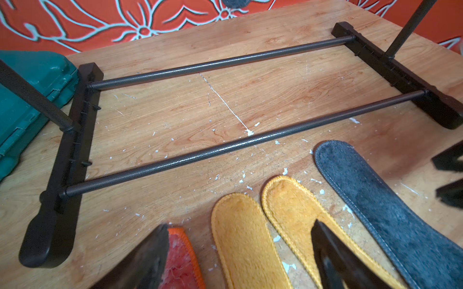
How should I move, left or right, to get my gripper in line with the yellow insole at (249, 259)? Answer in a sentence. To grasp the yellow insole at (249, 259), the jaws have to slide right.
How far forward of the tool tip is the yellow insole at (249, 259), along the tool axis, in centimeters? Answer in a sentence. The axial distance from the jaws to the yellow insole at (249, 259) is 3.4 cm.
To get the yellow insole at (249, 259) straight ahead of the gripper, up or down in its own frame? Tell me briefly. It's down in the gripper's frame.
